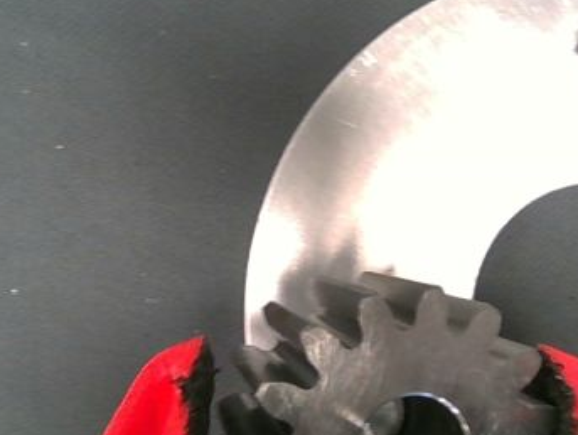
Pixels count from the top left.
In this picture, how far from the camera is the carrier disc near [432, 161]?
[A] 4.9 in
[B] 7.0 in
[A] 4.9 in
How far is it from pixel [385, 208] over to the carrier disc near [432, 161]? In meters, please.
0.013 m.
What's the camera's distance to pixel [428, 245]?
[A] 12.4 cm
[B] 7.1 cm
[A] 12.4 cm
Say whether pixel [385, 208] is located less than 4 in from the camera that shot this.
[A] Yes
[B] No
[B] No
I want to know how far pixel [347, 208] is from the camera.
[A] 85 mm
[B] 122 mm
[B] 122 mm
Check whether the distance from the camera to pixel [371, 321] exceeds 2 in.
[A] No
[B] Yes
[B] Yes
